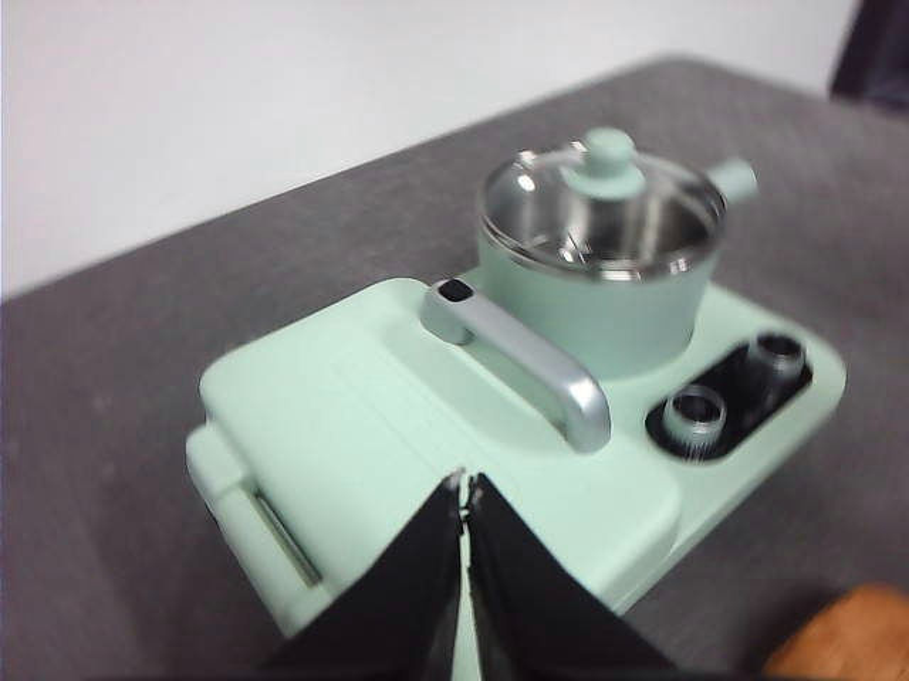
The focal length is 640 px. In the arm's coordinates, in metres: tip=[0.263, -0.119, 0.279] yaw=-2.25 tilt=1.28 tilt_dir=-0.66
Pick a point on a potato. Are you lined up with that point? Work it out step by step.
Potato: pixel (851, 634)
Where the gripper would land if lowered straight down: below the picture
Offset right in the picture ≈ 0.159 m
Offset up in the picture ≈ 0.074 m
Picture right, in the arm's axes = (cos(yaw), sin(yaw)) = (cos(-2.25), sin(-2.25)) = (-0.628, -0.778)
Picture up, in the arm's axes = (-sin(yaw), cos(yaw)) = (0.778, -0.628)
Move = offset right × picture right + offset up × picture up = 0.159 × (-0.628, -0.778) + 0.074 × (0.778, -0.628) = (-0.042, -0.170) m
Target = tip + move = (0.263, -0.119) + (-0.042, -0.170) = (0.221, -0.289) m
Distance to move = √((-0.042)² + (-0.170)²) = 0.175 m
Lined up (within 0.02 m)? 0.175 ≥ 0.02, so no
